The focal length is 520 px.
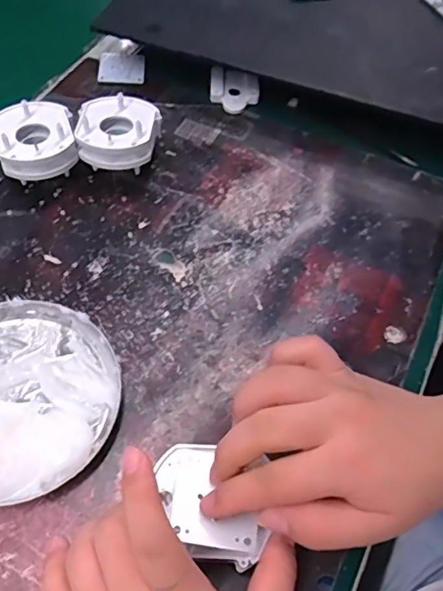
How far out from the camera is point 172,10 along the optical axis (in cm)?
48.5

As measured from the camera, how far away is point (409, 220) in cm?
41.5

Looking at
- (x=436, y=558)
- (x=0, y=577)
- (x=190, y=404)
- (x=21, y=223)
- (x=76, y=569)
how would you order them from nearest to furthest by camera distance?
1. (x=76, y=569)
2. (x=0, y=577)
3. (x=190, y=404)
4. (x=21, y=223)
5. (x=436, y=558)

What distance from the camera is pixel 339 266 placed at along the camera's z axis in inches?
15.23

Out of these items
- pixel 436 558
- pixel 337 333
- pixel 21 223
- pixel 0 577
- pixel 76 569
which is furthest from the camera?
pixel 436 558

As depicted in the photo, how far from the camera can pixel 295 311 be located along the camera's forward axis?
1.184 feet

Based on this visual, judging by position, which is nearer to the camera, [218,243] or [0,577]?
[0,577]

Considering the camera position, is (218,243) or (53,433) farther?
(218,243)

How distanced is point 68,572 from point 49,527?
5.8 cm

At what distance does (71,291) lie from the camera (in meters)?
0.36

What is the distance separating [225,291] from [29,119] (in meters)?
0.21

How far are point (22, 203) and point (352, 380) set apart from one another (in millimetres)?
289

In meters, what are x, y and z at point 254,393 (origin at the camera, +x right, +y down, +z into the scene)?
(0.016, 0.046, 0.241)

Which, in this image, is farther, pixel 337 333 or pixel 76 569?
pixel 337 333

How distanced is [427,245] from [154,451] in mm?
256

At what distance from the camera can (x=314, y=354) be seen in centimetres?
25.3

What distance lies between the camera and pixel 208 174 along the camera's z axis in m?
0.43

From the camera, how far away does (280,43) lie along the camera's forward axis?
47.2 centimetres

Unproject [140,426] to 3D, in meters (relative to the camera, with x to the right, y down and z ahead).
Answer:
(-0.050, 0.081, 0.310)

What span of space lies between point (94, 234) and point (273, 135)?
184 mm

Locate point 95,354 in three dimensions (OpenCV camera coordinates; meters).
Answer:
(-0.082, 0.039, 0.333)

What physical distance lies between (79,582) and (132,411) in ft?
0.37

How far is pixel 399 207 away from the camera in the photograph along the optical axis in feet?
1.39
